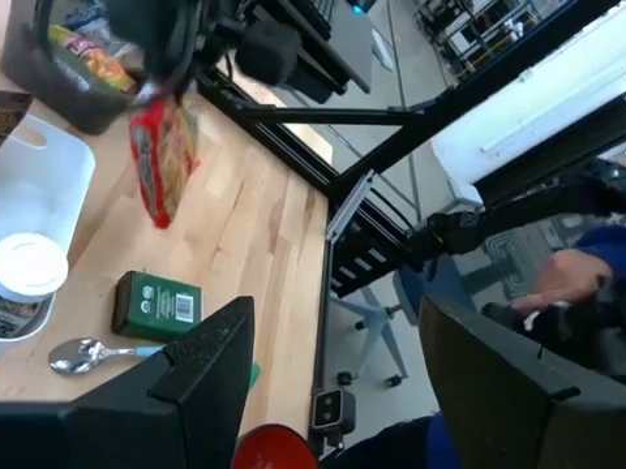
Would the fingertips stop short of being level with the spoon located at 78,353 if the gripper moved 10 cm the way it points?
yes
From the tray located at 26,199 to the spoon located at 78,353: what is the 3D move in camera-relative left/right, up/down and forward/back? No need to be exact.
right 7 cm; down 14 cm; back 4 cm
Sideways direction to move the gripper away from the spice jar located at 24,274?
right
